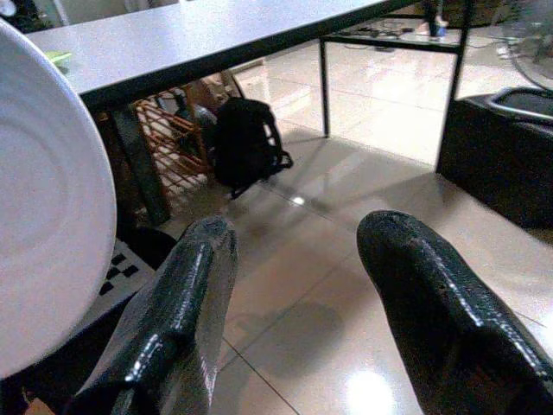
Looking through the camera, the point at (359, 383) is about 0.802 metres away.
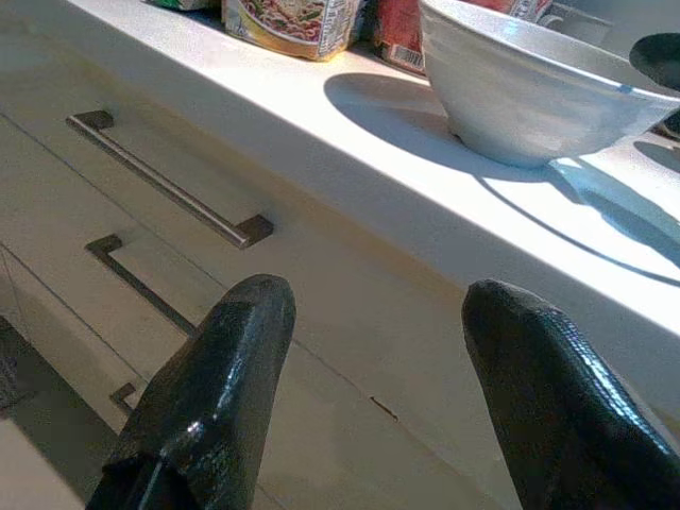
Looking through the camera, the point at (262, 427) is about 0.078 metres away.
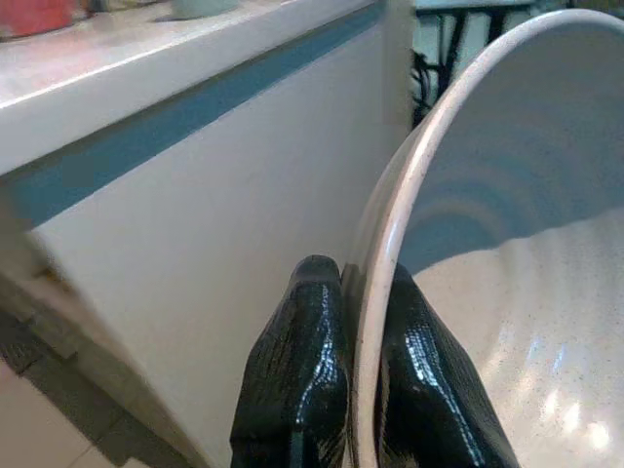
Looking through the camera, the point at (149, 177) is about 0.378 metres away.
